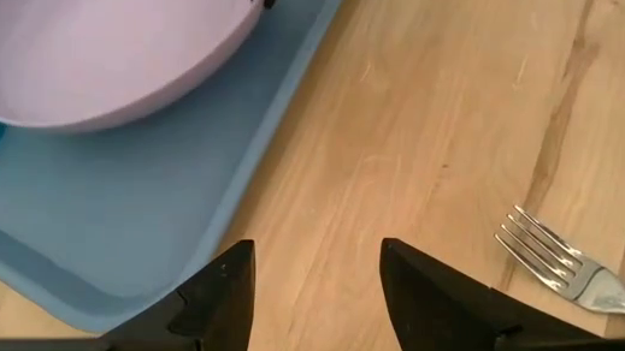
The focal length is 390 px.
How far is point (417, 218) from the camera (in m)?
0.225
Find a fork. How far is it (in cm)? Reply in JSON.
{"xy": [565, 269], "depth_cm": 19.8}
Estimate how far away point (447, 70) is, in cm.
25.4
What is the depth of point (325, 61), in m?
0.278
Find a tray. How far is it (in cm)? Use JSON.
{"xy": [89, 214], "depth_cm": 27.4}
